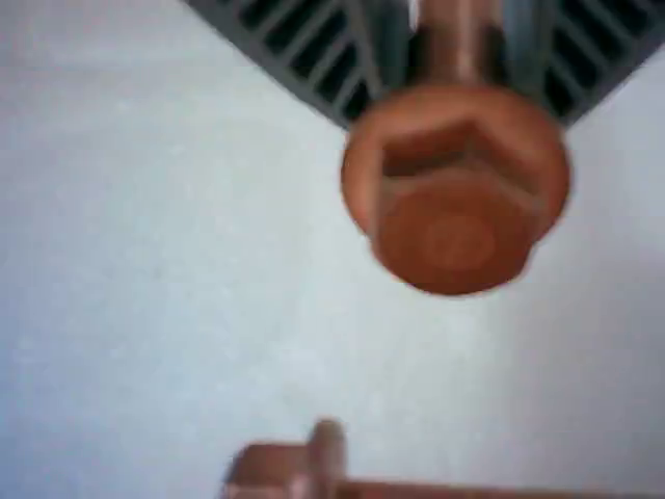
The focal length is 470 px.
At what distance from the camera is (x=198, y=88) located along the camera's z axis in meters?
0.112

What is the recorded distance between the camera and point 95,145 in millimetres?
121

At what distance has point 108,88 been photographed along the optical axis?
0.112m

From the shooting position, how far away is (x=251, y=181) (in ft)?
0.427

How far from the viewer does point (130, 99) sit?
0.113 meters

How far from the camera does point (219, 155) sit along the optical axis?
0.124m

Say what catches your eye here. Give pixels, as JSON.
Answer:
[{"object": "bolt", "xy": [457, 198]}]

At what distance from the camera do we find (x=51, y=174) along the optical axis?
0.416ft

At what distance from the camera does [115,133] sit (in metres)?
0.119
